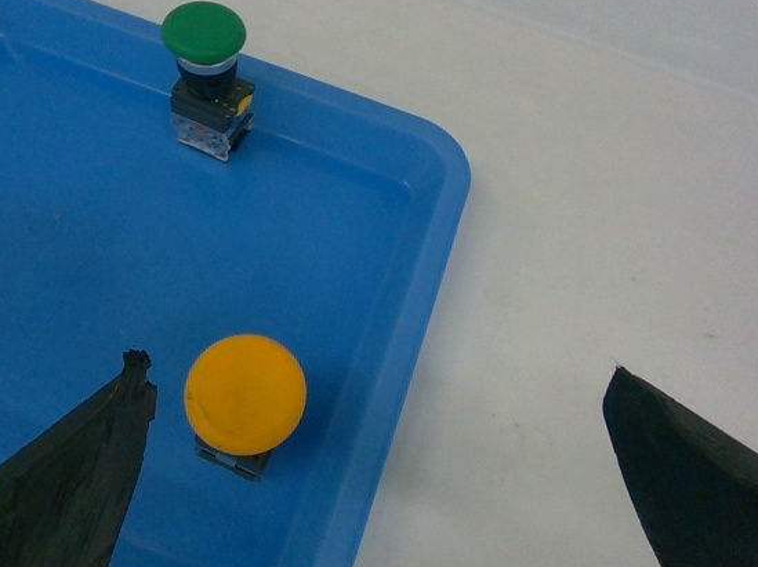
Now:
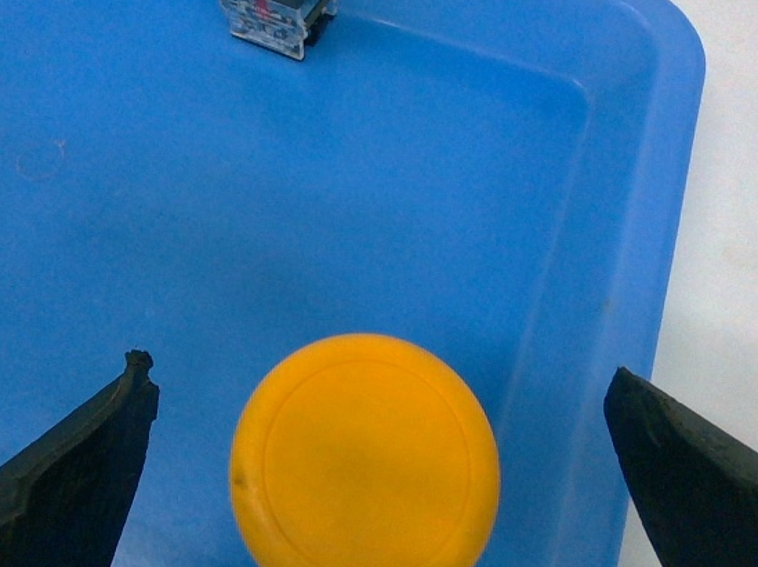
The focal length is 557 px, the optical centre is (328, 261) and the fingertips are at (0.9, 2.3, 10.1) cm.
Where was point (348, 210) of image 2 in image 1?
[253, 261]
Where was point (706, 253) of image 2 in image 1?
[475, 293]
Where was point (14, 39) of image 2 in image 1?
[17, 136]
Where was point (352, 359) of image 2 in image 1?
[243, 345]
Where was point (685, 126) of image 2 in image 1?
[453, 218]
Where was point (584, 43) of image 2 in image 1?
[406, 160]
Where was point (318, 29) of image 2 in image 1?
[238, 140]
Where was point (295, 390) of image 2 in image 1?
[216, 358]
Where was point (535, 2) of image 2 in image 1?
[376, 132]
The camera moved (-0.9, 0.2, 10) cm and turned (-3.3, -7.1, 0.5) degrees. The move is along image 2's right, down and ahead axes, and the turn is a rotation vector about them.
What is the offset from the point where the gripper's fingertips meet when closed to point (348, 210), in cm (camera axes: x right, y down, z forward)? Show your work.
Same point in image 1: (253, 261)
Lens distortion: small
With the camera's turn undone = (253, 261) rotated by (3.3, 7.1, -0.5) degrees = (322, 229)
Shift in x = 322 − 348 = -26 px
Pixels from centre = 322 − 328 = -6 px
Depth = (focal length × move right − pixels from centre × move ahead) ÷ shift = (557 × (-0.9) − (-6) × 10) ÷ (-26) = (-501.3 − (-60)) ÷ (-26) = -441.3 ÷ (-26) = 17.0 cm
Right of the camera = (x − centre x) × depth ÷ focal length = (348 − 328) × 17.0 ÷ 557 = 0.6 cm
Down from the camera = (y − centre y) × depth ÷ focal length = (210 − 261) × 17.0 ÷ 557 = -1.6 cm
Offset = (right, down, depth) − fingertips = (0.6, -1.6, 17.0) − (0.9, 2.3, 10.1) = (-0.3, -3.9, 6.9) cm
If I closed now, would that point be between the fingertips? no
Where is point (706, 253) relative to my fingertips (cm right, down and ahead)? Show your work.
Same point in image 1: (475, 293)
Lens distortion: small
With the camera's turn undone = (475, 293) rotated by (3.3, 7.1, -0.5) degrees = (552, 260)
Shift in x = 552 − 706 = -154 px
Pixels from centre = 552 − 328 = 224 px
Depth = (focal length × move right − pixels from centre × move ahead) ÷ shift = (557 × (-0.9) − 224 × 10) ÷ (-154) = (-501.3 − 2240) ÷ (-154) = -2741.3 ÷ (-154) = 17.8 cm
Right of the camera = (x − centre x) × depth ÷ focal length = (706 − 328) × 17.8 ÷ 557 = 12.1 cm
Down from the camera = (y − centre y) × depth ÷ focal length = (253 − 261) × 17.8 ÷ 557 = -0.3 cm
Offset = (right, down, depth) − fingertips = (12.1, -0.3, 17.8) − (0.9, 2.3, 10.1) = (11.2, -2.6, 7.7) cm
If I closed now, would that point be between the fingertips? no
